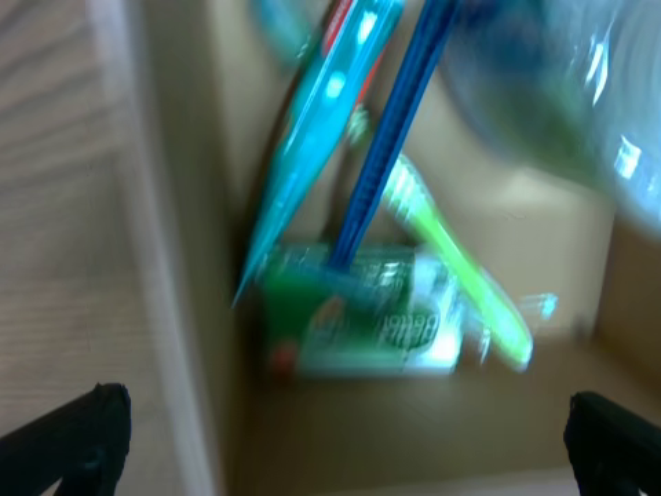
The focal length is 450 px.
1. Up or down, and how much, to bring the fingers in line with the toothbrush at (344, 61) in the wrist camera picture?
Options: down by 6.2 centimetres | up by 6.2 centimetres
up by 6.2 centimetres
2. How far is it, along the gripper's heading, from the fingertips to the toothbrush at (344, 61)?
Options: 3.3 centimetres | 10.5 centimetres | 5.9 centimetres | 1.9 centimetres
10.5 centimetres
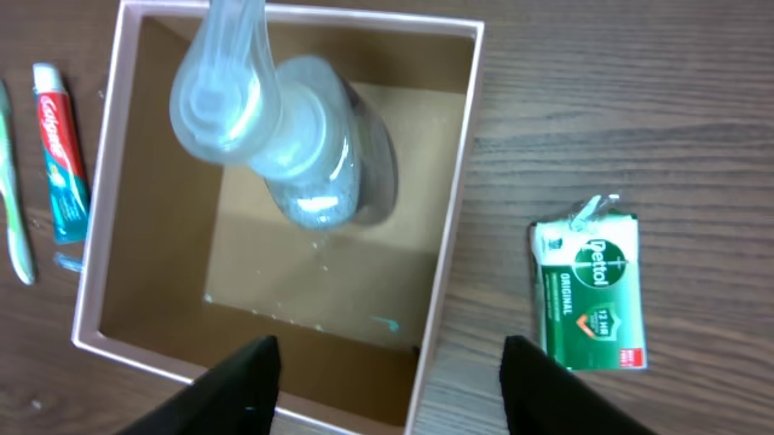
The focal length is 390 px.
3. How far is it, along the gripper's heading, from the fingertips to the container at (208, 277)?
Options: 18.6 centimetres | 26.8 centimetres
18.6 centimetres
